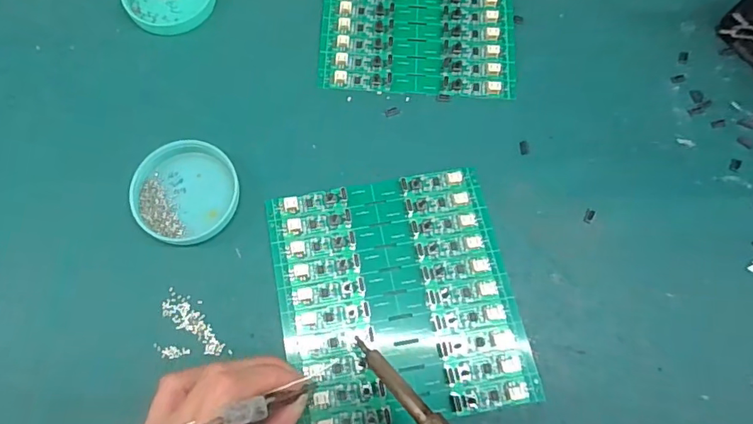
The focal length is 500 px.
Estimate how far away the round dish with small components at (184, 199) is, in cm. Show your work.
Endpoints: (128, 194), (240, 194)
Actual size ≈ 6.9 cm
Apparent size = 240 - 128 = 112 px
Depth = focal length * actual size / apparent size = 500 * 6.9 / 112 = 30.8 cm
